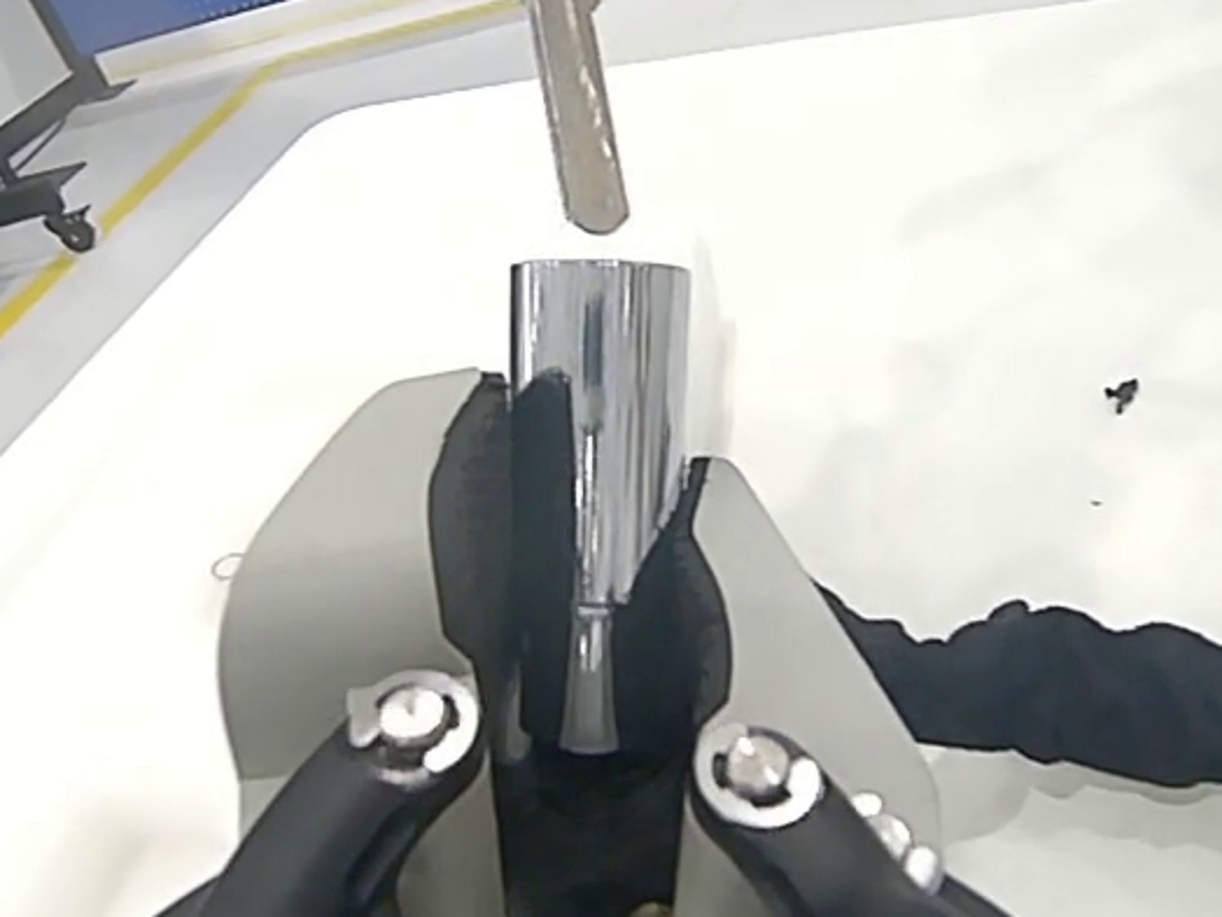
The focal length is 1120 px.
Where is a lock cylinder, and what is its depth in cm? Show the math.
Position in the image: (593, 337)
Edges: (600, 257), (600, 738)
Apparent size = 738 - 257 = 481 px
Actual size: about 5.1 cm
Depth = focal length * actual size / apparent size = 1120 * 5.1 / 481 = 11.9 cm
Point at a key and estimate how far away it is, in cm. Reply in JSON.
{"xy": [570, 38], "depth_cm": 13.1}
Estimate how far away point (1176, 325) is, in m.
0.335
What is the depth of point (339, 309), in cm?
40.0
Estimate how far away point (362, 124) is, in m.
0.633
